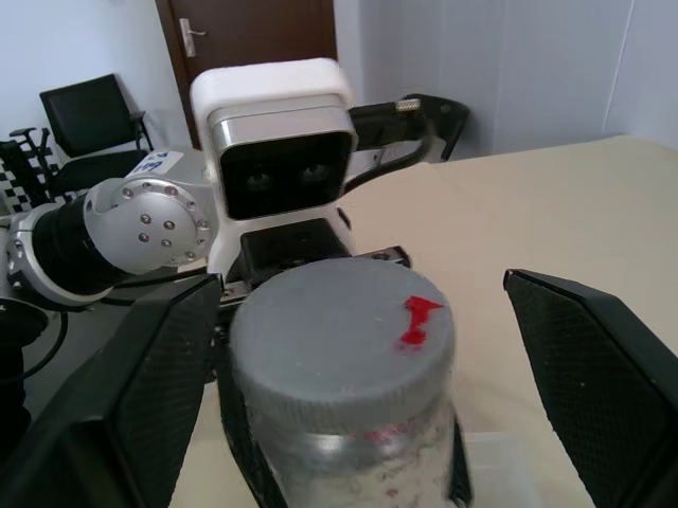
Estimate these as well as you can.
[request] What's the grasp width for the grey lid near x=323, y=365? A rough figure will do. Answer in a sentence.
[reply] I'd put it at 4 centimetres.
